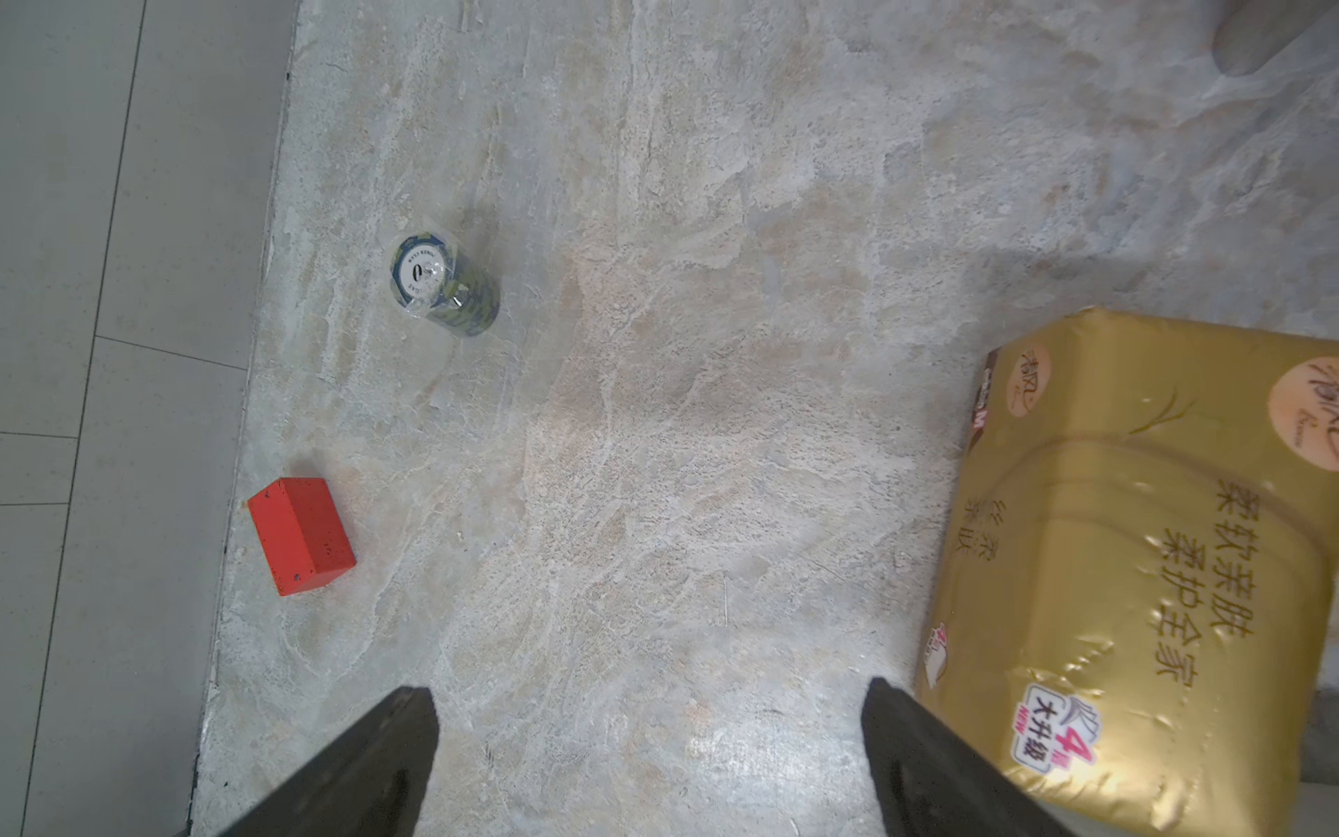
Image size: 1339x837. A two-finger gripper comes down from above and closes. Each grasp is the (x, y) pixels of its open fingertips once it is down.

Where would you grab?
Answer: [[294, 462], [334, 610]]

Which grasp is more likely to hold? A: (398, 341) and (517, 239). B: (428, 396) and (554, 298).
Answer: A

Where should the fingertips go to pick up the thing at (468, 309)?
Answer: [[428, 342], [481, 239]]

